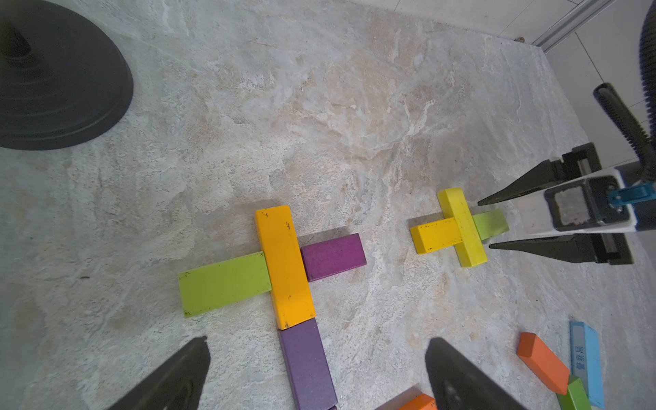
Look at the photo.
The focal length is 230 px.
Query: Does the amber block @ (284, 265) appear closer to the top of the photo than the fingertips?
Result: Yes.
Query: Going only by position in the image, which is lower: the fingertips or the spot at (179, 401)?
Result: The spot at (179, 401).
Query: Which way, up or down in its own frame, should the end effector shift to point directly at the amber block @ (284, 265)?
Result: down
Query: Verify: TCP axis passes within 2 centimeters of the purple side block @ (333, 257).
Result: No.
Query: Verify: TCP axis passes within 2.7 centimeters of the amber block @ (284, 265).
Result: No.
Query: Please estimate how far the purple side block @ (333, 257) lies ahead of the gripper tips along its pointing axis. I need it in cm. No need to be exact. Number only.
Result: 10
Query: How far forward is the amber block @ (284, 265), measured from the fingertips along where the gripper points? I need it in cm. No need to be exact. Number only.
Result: 8
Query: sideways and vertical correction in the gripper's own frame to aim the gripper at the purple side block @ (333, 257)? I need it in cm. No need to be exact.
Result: 1 to the right, 3 down
